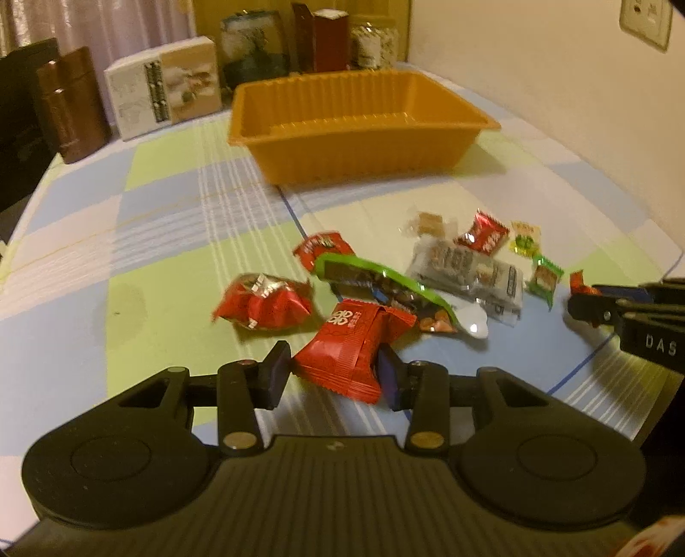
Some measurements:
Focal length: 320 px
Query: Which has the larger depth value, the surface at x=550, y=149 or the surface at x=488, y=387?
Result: the surface at x=550, y=149
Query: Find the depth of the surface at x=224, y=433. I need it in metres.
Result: about 0.062 metres
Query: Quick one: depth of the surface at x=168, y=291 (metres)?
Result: about 0.227 metres
